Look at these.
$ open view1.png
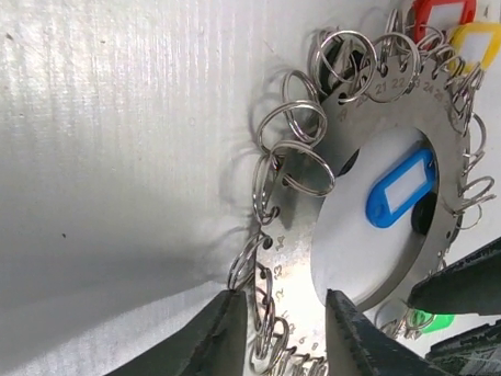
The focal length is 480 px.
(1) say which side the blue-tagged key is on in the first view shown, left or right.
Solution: right
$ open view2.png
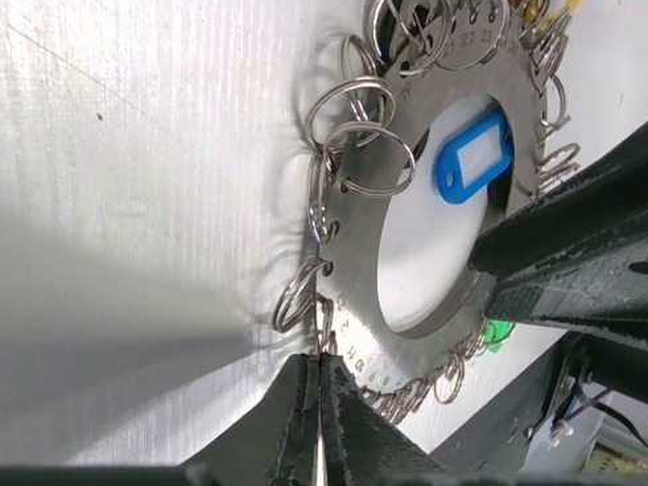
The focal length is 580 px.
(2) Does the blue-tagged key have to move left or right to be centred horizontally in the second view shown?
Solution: left
